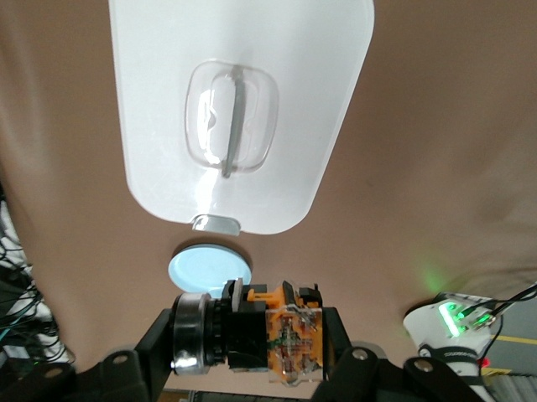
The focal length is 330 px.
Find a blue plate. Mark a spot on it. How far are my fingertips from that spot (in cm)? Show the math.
Where the fingertips would meet: pixel (248, 320), depth ≈ 16.4 cm
Blue plate: pixel (202, 268), depth ≈ 73.4 cm
Ahead = object depth - fingertip depth = 73.4 - 16.4 = 57.0 cm
Right of the fingertips ≈ -14.2 cm
Down from the fingertips ≈ 9.0 cm
Total distance = √(ahead² + right² + down²) = √(57.0² + (-14.2)² + 9.0²) = 59.4 cm
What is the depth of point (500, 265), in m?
0.74
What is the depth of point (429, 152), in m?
0.54
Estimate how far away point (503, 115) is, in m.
0.51
